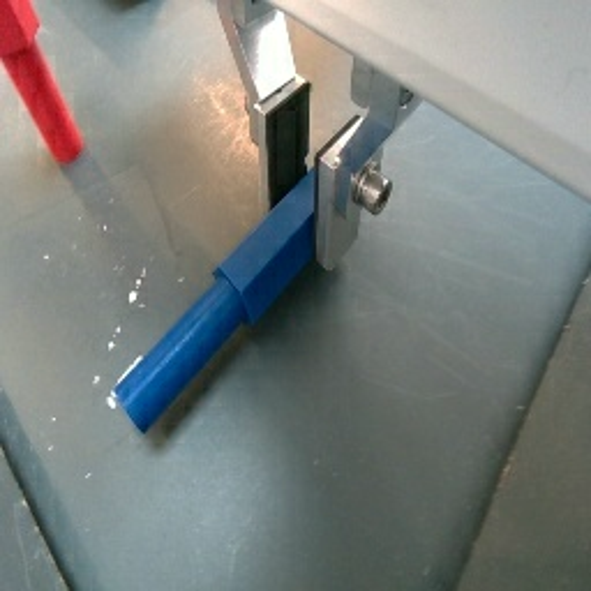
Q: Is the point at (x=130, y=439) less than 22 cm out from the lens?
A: Yes
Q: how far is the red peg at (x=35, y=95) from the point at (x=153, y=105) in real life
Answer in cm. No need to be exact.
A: 6
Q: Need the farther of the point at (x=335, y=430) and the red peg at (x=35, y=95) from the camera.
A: red peg at (x=35, y=95)
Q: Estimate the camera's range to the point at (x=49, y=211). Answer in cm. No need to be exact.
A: 17
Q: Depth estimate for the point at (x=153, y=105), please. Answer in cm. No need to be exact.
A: 20
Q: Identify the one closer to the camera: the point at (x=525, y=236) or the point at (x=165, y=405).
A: point at (x=165, y=405)
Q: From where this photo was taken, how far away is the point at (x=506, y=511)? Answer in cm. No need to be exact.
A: 11
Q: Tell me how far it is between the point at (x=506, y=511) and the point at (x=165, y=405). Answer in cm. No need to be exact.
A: 12
